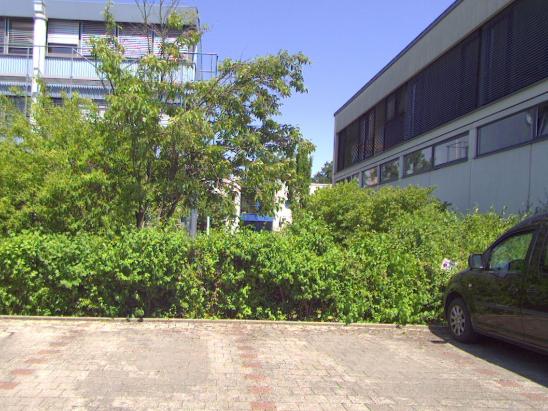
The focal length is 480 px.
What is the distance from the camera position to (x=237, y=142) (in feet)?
35.8

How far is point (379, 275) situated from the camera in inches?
330

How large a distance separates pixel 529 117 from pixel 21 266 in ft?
42.5

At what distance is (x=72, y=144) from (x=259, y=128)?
467 centimetres

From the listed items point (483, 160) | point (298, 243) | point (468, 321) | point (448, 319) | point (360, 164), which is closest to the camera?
point (468, 321)

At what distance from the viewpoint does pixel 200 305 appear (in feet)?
26.1

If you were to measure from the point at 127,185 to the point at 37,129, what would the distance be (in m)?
2.06

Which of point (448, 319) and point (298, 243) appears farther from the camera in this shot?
point (298, 243)

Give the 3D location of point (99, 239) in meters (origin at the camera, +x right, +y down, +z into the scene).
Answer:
(-2.90, 0.55, 7.62)

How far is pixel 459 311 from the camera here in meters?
7.03

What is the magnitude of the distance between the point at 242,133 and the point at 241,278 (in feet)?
14.2

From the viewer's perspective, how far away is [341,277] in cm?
826

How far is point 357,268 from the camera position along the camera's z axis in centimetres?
851

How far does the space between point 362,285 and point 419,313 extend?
97 cm

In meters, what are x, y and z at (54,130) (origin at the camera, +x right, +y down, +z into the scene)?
(-4.21, -1.39, 8.73)

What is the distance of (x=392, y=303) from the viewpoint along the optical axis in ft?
27.0

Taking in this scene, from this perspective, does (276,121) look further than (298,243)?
Yes

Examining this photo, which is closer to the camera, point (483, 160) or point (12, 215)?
point (12, 215)

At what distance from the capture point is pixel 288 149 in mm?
11895

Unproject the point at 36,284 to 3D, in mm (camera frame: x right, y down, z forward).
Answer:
(-3944, 1257, 7437)

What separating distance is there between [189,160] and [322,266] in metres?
4.15

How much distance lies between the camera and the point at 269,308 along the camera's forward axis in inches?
330

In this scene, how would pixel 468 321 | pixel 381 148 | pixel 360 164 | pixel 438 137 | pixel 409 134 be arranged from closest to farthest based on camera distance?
pixel 468 321, pixel 438 137, pixel 409 134, pixel 381 148, pixel 360 164
